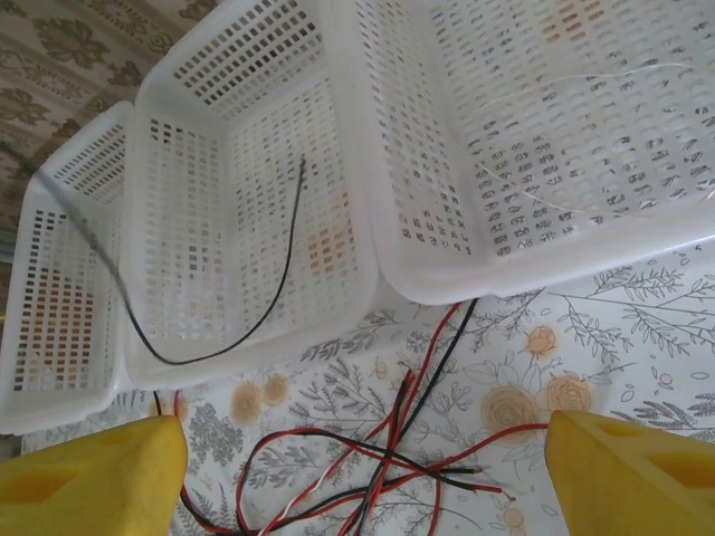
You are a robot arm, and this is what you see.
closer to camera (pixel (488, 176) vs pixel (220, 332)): pixel (488, 176)
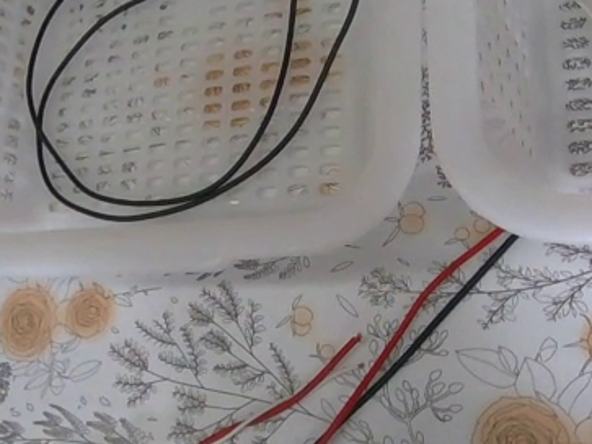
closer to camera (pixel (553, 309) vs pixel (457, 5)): pixel (457, 5)
